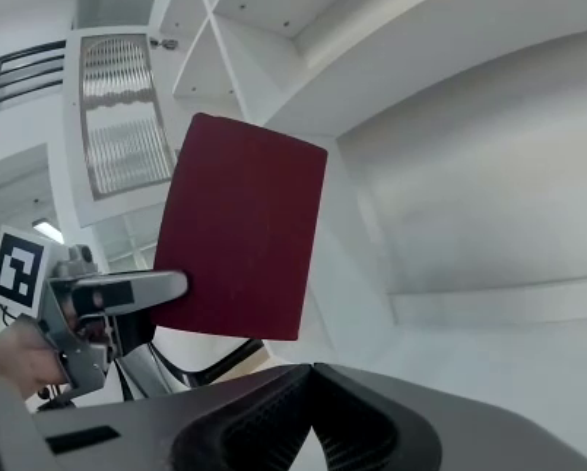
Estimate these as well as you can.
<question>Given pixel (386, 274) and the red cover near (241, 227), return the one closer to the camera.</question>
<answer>red cover near (241, 227)</answer>
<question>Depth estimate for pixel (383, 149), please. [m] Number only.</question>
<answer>0.477</answer>
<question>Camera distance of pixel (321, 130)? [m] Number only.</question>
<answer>0.442</answer>
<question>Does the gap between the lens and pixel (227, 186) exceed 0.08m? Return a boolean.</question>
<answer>True</answer>
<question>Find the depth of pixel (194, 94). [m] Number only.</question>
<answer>0.599</answer>
